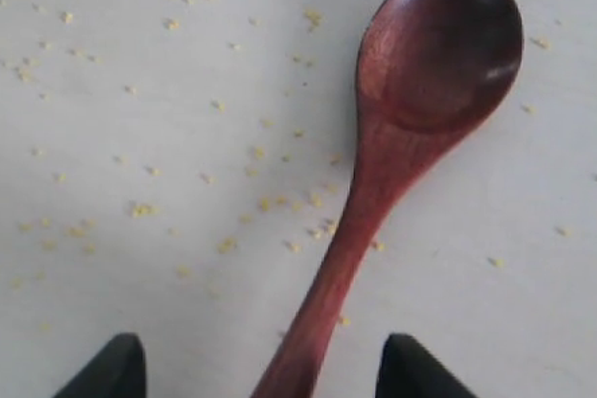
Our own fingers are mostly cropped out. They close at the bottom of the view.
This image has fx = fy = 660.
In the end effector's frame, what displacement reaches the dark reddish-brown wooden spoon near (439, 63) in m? 0.046 m right, 0.046 m up, 0.075 m forward
